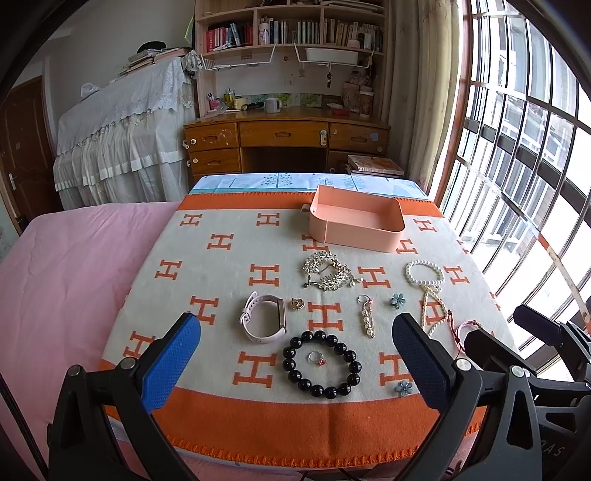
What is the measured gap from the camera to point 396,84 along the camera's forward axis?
0.902 m

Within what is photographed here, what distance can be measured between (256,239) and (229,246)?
0.163ft

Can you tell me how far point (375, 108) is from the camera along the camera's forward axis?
123.3 cm

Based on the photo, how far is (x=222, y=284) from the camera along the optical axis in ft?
1.093

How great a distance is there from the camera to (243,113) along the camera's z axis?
46.85 inches

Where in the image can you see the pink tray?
(357, 224)

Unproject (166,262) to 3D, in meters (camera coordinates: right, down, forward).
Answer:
(-0.231, 0.022, 0.366)

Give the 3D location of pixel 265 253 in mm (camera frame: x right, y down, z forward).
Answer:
(-48, 5, 383)

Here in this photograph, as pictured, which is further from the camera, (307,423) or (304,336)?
(304,336)

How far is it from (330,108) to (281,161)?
54.6 cm

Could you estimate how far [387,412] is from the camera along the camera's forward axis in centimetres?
19.2

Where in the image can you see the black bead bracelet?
(321, 365)

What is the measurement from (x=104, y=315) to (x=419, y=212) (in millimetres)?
820

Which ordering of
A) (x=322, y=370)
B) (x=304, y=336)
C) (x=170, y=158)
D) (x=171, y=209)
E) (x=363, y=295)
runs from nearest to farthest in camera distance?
(x=322, y=370)
(x=304, y=336)
(x=363, y=295)
(x=171, y=209)
(x=170, y=158)

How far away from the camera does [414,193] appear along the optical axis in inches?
22.35

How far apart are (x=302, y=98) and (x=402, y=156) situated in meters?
0.899

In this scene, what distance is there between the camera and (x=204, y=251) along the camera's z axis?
386 mm

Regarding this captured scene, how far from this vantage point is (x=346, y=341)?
0.265 meters

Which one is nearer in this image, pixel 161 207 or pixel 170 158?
pixel 161 207
